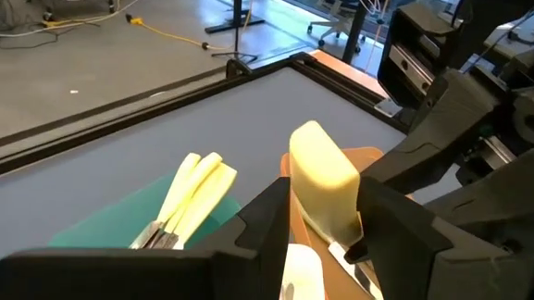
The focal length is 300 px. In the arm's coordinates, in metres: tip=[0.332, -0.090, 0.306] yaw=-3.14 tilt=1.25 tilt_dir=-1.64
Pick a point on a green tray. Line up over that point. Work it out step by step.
Green tray: pixel (111, 229)
Spot straight below the gripper: (323, 188)
Gap right in the image ~ -0.188 m
Gap up in the image ~ 0.145 m (as if seen from straight overhead; perspective puts the point's pixel below the landing spot)
Image right, in the arm's axes = (cos(yaw), sin(yaw)) = (cos(-3.14), sin(-3.14)) = (-1.000, -0.002)
Image up, in the arm's axes = (-sin(yaw), cos(yaw)) = (0.002, -1.000)
Move = gap right * image right + gap up * image up = -0.188 * (-1.000, -0.002) + 0.145 * (0.002, -1.000) = (0.188, -0.145) m
Target = tip + move = (0.332, -0.090) + (0.188, -0.145) = (0.520, -0.235) m
Length of the move = sqrt(0.188**2 + (-0.145)**2) = 0.237 m
Lined up before the move (within 0.02 m)? 0.237 >= 0.02, so no
